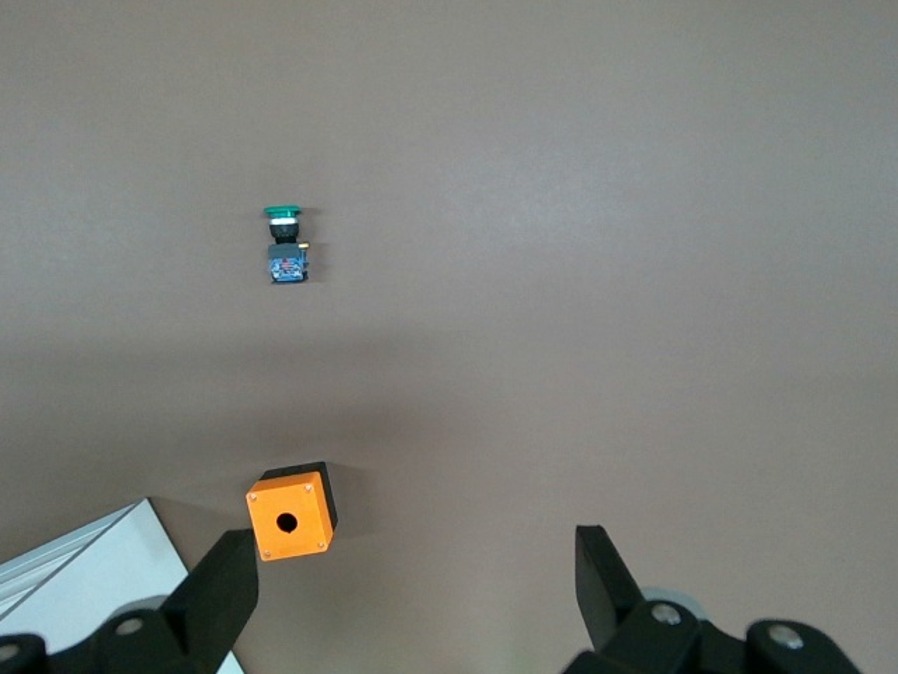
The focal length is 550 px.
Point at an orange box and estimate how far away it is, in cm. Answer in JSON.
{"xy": [291, 499], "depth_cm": 56.6}
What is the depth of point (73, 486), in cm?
62.5
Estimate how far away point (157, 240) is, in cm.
58.5
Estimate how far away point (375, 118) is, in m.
0.569
